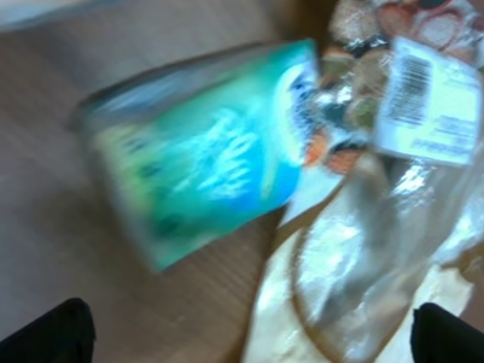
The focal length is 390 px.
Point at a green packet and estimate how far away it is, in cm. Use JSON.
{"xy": [197, 129], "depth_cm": 12.0}
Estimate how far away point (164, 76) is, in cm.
12.8
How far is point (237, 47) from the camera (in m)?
0.144
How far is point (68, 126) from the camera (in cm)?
12.3
